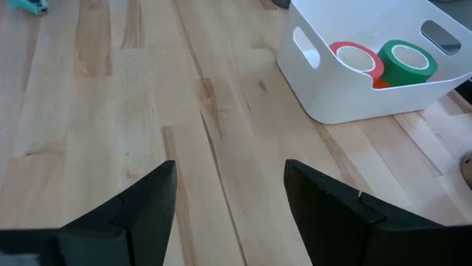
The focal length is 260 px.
**lateral/vertical alignment correction for the red tape roll located at (356, 58)
I need it in cm.**
14.9 right, then 2.9 up

**lateral/vertical alignment correction for the green tape roll located at (407, 62)
I need it in cm.**
21.4 right, then 2.4 up

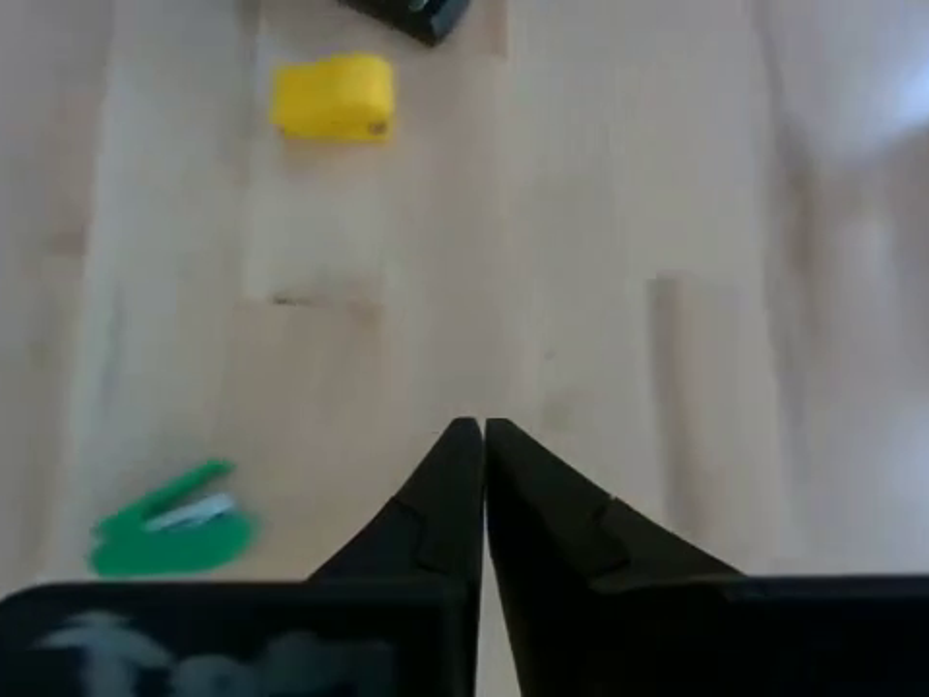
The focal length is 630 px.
**lateral/vertical alignment correction for the green remover located at (173, 523)
I need it in cm.**
7.8 left, then 4.4 down

